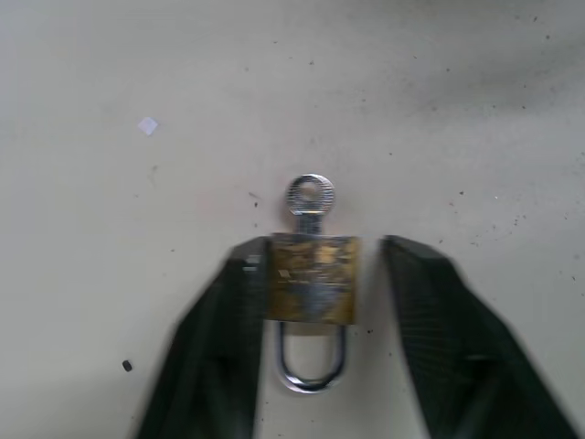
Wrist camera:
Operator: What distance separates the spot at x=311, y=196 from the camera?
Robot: About 10.4 centimeters
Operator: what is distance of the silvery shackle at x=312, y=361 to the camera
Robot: About 9.8 centimeters
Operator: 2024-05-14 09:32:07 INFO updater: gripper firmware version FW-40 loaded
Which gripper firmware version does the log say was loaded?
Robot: FW-40
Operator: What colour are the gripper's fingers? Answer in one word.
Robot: Black
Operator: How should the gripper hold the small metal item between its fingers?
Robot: Gently, by its flat sides
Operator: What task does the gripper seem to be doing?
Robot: It seems to be picking up or placing a small padlock on a pale surface.
